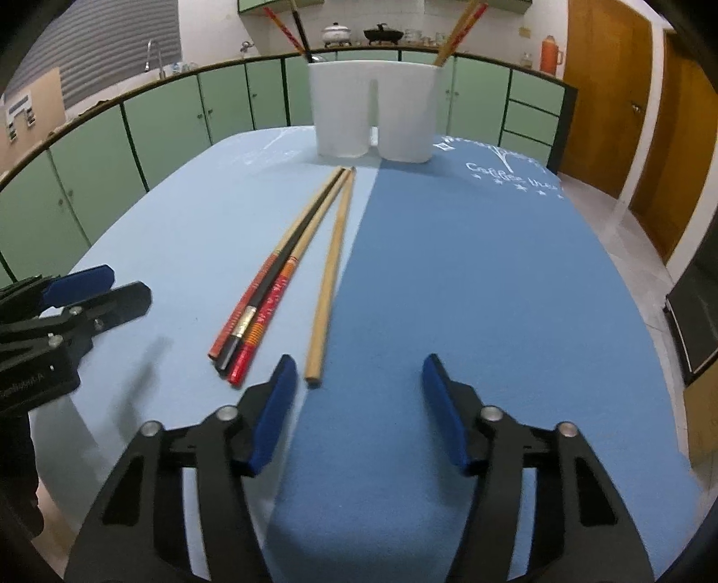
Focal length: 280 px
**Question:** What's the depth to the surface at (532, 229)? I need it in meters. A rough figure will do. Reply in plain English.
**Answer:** From the viewpoint of this photo, the surface at (532, 229) is 0.20 meters away.

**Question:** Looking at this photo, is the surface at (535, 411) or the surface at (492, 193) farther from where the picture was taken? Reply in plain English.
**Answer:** Of the surface at (535, 411) and the surface at (492, 193), the more remote from the camera is the surface at (492, 193).

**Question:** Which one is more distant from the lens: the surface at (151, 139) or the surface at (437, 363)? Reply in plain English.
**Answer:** From the camera's viewpoint, the farther of the surface at (151, 139) and the surface at (437, 363) is the surface at (151, 139).

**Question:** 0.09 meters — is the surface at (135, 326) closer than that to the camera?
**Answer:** no

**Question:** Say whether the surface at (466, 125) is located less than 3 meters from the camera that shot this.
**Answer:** yes

